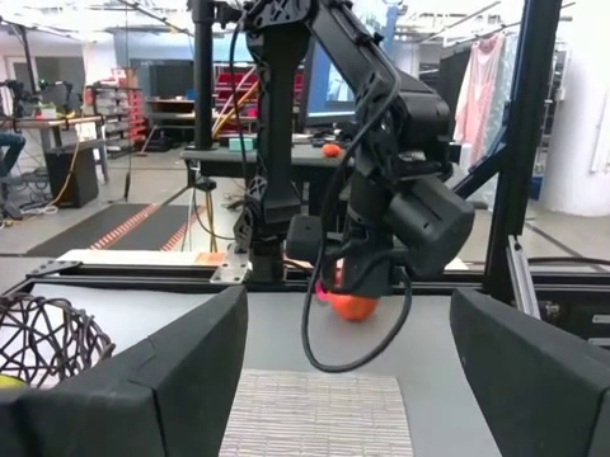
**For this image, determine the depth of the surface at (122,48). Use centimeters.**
The depth is 445.6 centimeters.

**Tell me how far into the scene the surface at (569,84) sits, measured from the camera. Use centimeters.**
I'd estimate 348.8 centimeters.

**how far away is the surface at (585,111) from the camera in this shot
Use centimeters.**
Roughly 347.0 centimeters from the viewpoint.

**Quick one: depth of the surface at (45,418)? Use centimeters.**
3.8 centimeters, roughly.

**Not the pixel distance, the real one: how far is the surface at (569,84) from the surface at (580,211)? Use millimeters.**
It's about 1144 millimeters.

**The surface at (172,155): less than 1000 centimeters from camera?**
Yep.

